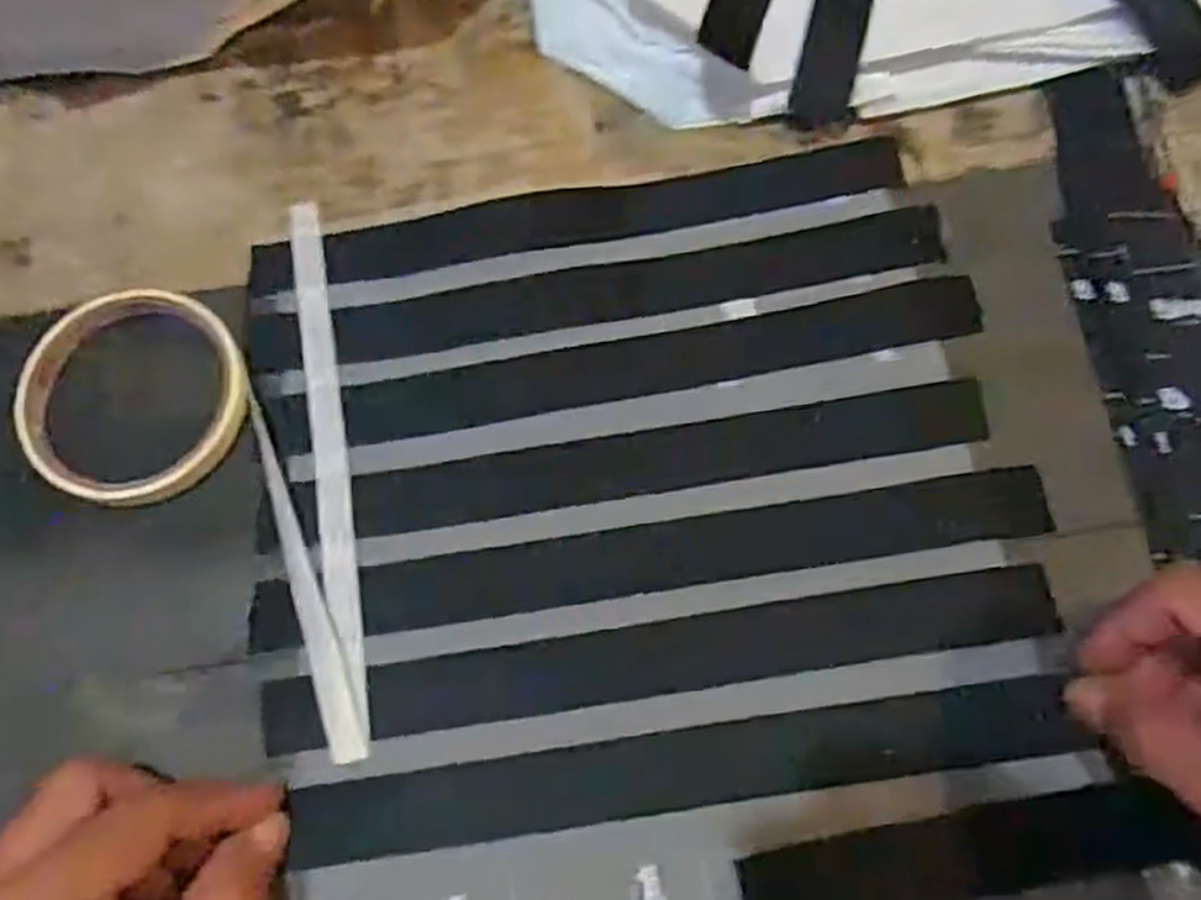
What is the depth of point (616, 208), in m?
0.40
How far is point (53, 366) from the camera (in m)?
0.36
